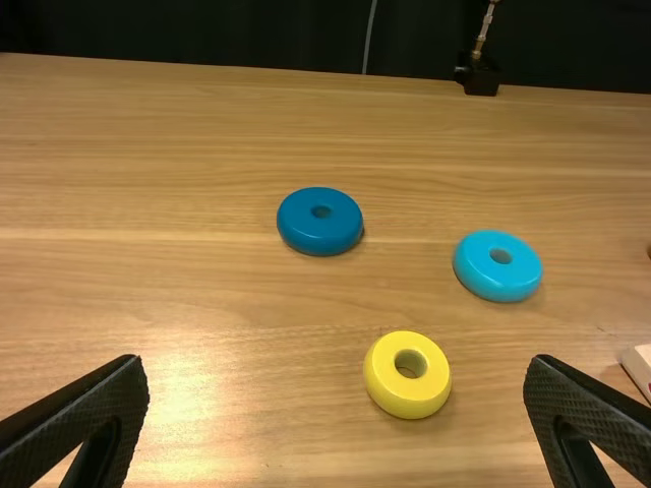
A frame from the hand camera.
In this picture, how far from the camera is the surface at (x=429, y=115)?
A. 92.6 cm
B. 26.7 cm
C. 49.7 cm
D. 172.6 cm
C. 49.7 cm
Say the depth of the surface at (x=288, y=232).
A. 50.9 cm
B. 29.2 cm
B. 29.2 cm
checking depth order, the surface at (x=321, y=300) or the surface at (x=439, y=468) nearer the camera?
A. the surface at (x=321, y=300)
B. the surface at (x=439, y=468)
B. the surface at (x=439, y=468)
Has the surface at (x=231, y=442) got more than 30 cm of space between it and the camera?
A. Yes
B. No
B. No
how far away is the surface at (x=347, y=431) from the camera in this shot
A. 58.0 cm
B. 20.5 cm
C. 34.5 cm
B. 20.5 cm
